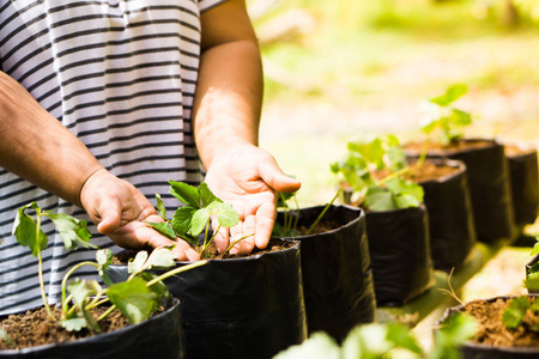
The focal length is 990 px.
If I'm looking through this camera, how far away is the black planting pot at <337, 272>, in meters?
1.26
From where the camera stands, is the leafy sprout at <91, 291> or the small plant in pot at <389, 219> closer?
leafy sprout
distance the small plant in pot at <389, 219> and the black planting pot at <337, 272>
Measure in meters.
0.32
